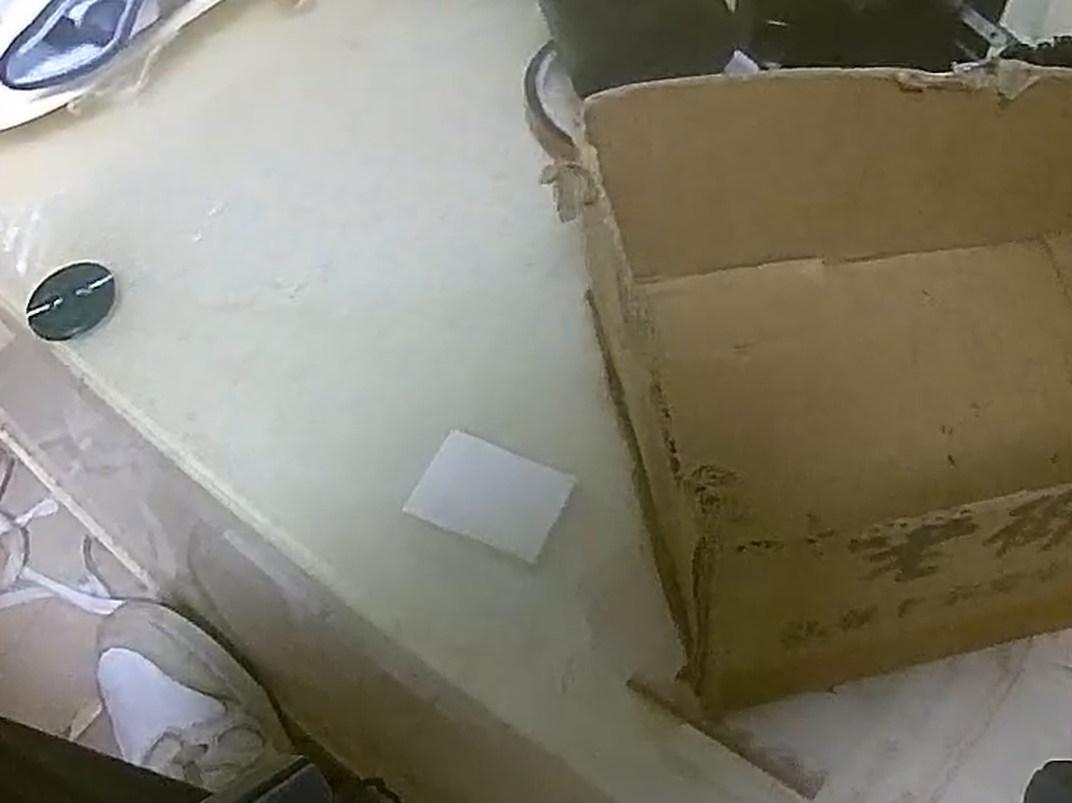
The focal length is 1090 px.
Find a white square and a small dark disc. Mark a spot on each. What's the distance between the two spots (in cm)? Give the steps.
White square: pixel (492, 493), depth ≈ 28.4 cm
Small dark disc: pixel (75, 300), depth ≈ 30.1 cm
Difference across the image ≈ 15.4 cm
Depth difference = 30.1 − 28.4 = 1.7 cm
Straight-line distance = √(difference across the image² + depth difference²) = √(15.4² + 1.7²) = 15.5 cm
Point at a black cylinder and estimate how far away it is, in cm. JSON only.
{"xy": [638, 15], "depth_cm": 31.5}
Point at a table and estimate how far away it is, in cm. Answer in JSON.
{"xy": [280, 190], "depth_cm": 33.7}
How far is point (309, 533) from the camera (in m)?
0.28
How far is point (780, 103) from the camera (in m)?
0.27
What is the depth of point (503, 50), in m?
0.38
